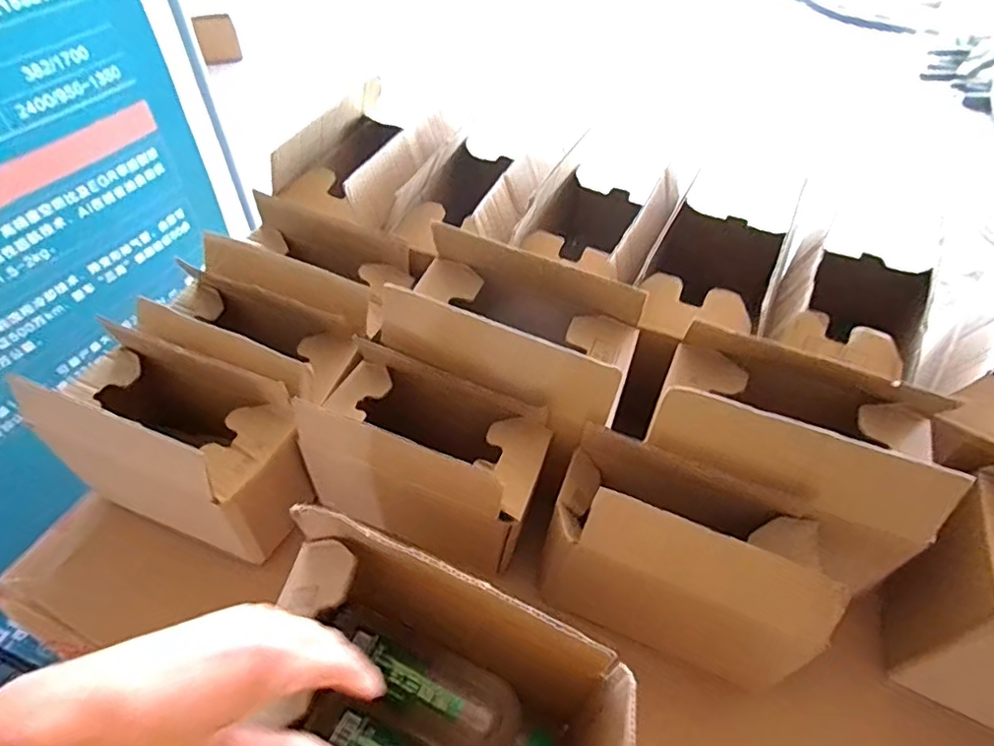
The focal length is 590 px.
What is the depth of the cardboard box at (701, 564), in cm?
48.8
